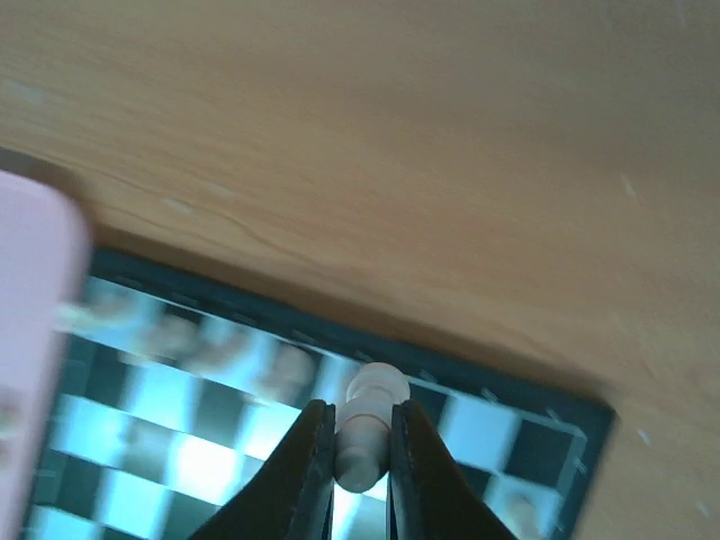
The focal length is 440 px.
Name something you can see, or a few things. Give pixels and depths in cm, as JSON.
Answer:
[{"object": "board", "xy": [214, 467], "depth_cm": 22.8}]

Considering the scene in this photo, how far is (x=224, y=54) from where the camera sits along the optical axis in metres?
0.231

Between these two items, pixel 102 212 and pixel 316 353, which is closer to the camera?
pixel 316 353

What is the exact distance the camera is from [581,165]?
8.67 inches

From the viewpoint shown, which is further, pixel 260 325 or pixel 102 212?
pixel 102 212

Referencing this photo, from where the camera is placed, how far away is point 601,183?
22.0 centimetres

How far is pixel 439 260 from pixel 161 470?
183mm

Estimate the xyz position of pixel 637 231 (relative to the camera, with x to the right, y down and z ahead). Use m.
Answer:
(0.139, -0.019, 0.220)

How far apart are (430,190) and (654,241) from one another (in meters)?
0.115

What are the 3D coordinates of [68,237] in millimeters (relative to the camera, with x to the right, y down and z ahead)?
(-161, -17, 241)

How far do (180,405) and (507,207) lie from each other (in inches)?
7.76

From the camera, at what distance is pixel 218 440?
0.227 m

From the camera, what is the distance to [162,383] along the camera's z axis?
0.746 ft

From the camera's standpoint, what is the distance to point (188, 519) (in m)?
0.230

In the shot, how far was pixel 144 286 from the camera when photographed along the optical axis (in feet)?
0.737

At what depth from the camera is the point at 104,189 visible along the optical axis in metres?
0.240

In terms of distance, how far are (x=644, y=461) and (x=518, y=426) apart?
75 millimetres
